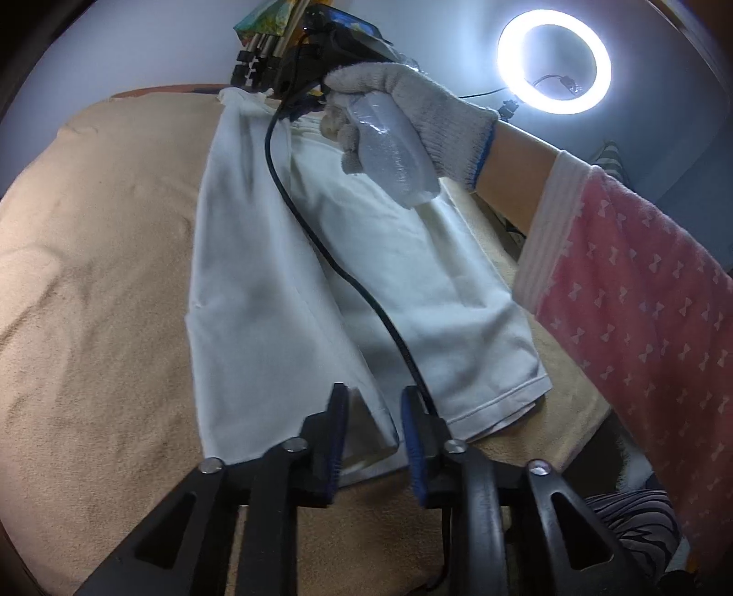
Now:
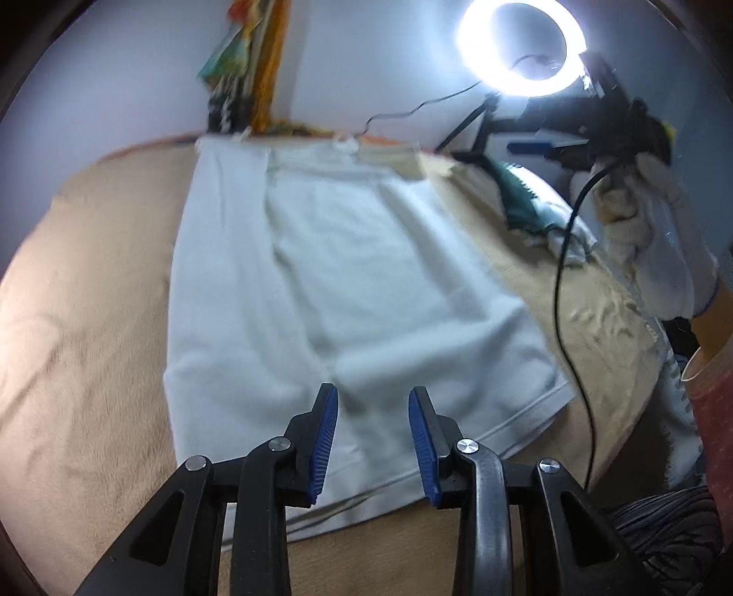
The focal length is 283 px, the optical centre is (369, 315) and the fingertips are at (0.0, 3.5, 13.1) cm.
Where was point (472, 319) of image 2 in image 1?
[472, 304]
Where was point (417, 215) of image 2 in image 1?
[431, 202]
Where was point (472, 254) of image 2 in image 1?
[474, 247]
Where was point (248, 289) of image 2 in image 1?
[274, 244]
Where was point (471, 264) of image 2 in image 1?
[473, 256]
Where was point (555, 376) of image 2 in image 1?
[538, 367]
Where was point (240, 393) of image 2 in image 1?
[267, 344]
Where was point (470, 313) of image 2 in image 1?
[472, 299]
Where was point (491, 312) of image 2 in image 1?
[489, 302]
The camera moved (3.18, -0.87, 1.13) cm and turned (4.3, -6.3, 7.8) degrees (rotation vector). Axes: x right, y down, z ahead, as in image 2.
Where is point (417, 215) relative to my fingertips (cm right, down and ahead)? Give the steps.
Match in image 1: (431, 202)
Lens distortion: small
Corrected for the turn = (431, 202) rotated by (-4.3, 6.3, -7.8) degrees = (448, 214)
Parallax in x = 448 - 417 = 31 px
Pixels from centre = 448 - 369 = 79 px
Depth = (focal length * move right - pixels from centre * move ahead) / parallax = (283 * 3.18 - 79 * 1.13) / 31 = (899.94 - 89.27) / 31 = 810.67 / 31 = 26.2 cm
Right of the camera: about 4.6 cm
Down from the camera: about -9.8 cm
From the fingertips = (right, down, depth) - fingertips = (4.6, -9.8, 26.2) - (0.0, 3.5, 13.1) = (4.6, -13.3, 13.1) cm
Between the fingers? no
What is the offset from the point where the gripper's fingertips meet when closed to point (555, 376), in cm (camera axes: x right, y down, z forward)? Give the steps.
Match in image 1: (538, 367)
Lens distortion: too large to triangulate
Depth: about 18.2 cm
Right of the camera: about 14.5 cm
Down from the camera: about 4.8 cm
From the fingertips = (right, down, depth) - fingertips = (14.5, 4.8, 18.2) - (0.0, 3.5, 13.1) = (14.5, 1.3, 5.1) cm
Between the fingers? no
